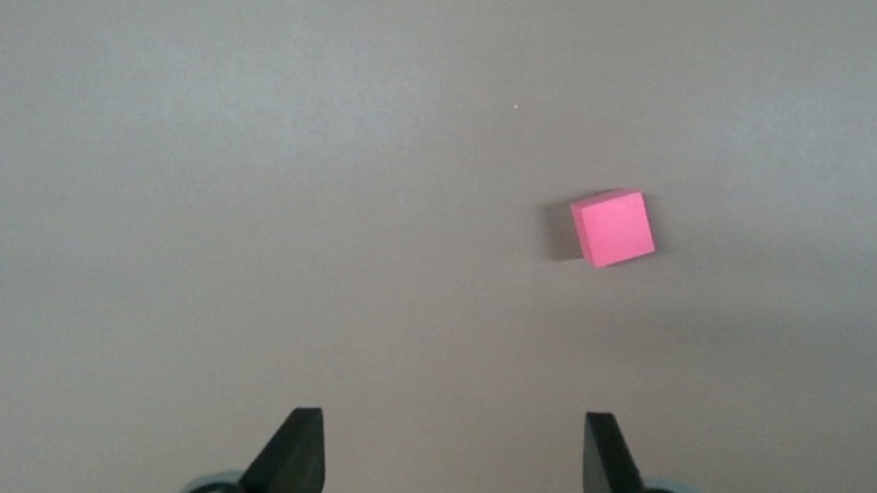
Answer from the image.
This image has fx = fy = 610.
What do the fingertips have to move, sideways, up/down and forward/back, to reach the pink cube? Right 12 cm, then up 3 cm, then forward 42 cm
